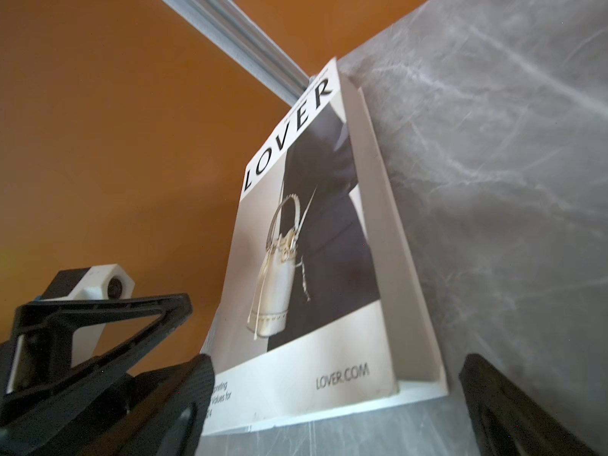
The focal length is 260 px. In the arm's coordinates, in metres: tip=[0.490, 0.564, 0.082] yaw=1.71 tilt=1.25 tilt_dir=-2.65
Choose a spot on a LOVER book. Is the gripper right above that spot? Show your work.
LOVER book: pixel (315, 236)
Where the gripper would land: (356, 371)
Error right in the picture ≈ -0.026 m
Error up in the picture ≈ 0.071 m
Picture right, in the arm's axes = (cos(yaw), sin(yaw)) = (cos(1.71), sin(1.71)) = (-0.139, 0.990)
Picture up, in the arm's axes = (-sin(yaw), cos(yaw)) = (-0.990, -0.139)
Move = error right · picture right + error up · picture up = -0.026 · (-0.139, 0.990) + 0.071 · (-0.990, -0.139) = (-0.067, -0.036) m
Target = tip + move = (0.490, 0.564) + (-0.067, -0.036) = (0.423, 0.528) m
Distance to move = √((-0.067)² + (-0.036)²) = 0.076 m
Lined up (within 0.02 m)? 0.076 ≥ 0.02, so no
